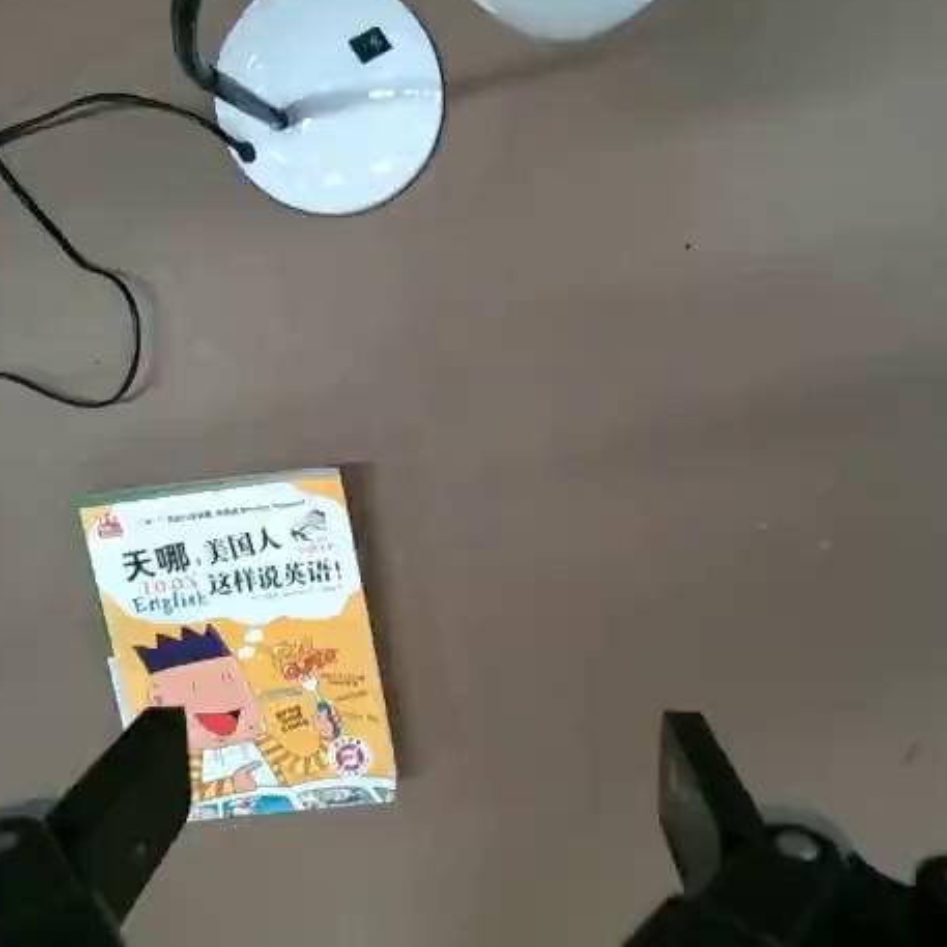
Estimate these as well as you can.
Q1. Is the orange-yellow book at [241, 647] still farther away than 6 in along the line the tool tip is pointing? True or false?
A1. true

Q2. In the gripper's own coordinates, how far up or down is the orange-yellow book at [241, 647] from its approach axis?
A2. down: 4.9 in

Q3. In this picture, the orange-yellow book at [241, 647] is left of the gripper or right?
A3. left

